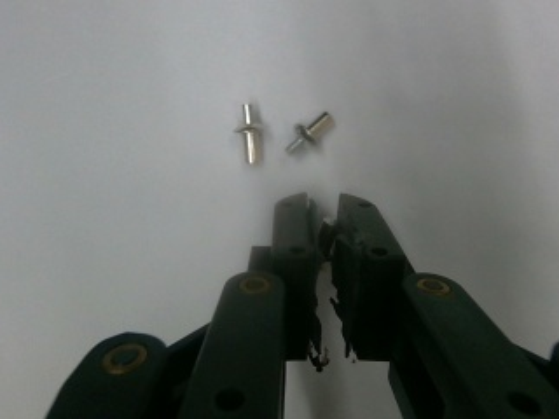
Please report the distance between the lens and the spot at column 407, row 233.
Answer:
0.118 m
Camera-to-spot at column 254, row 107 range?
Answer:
0.118 m
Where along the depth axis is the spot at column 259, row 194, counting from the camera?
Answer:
0.119 m
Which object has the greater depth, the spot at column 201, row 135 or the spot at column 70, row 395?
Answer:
the spot at column 201, row 135
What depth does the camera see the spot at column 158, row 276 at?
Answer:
0.120 m
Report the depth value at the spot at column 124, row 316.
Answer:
0.121 m
